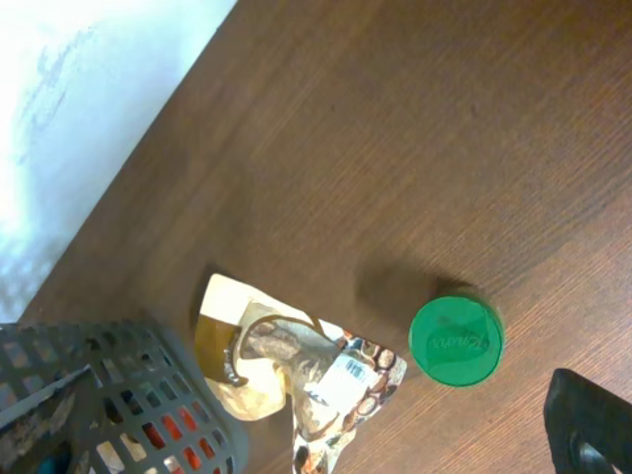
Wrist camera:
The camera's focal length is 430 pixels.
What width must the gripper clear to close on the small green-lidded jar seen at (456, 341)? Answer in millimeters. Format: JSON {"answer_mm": 66}
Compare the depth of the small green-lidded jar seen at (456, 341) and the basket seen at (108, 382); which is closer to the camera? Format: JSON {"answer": "small green-lidded jar"}
